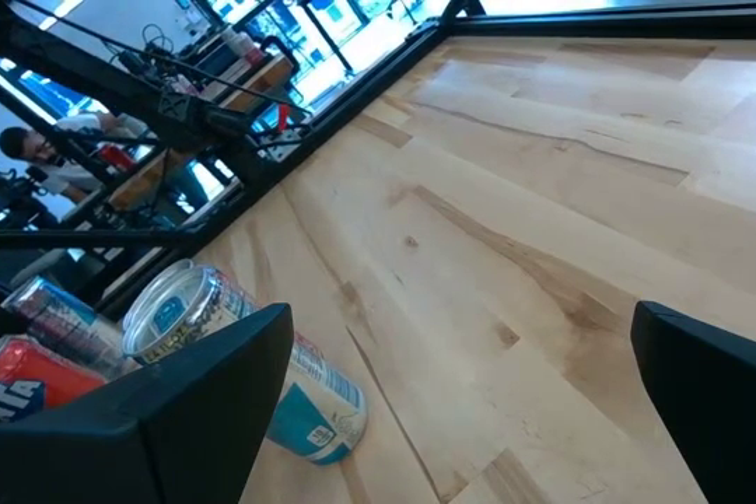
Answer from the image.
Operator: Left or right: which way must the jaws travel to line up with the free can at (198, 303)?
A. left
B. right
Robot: A.
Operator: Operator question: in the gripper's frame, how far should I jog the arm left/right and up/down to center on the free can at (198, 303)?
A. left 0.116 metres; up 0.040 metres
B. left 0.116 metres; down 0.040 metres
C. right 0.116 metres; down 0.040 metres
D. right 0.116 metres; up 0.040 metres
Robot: B.
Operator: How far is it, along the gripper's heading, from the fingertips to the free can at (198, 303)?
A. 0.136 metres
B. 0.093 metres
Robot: B.
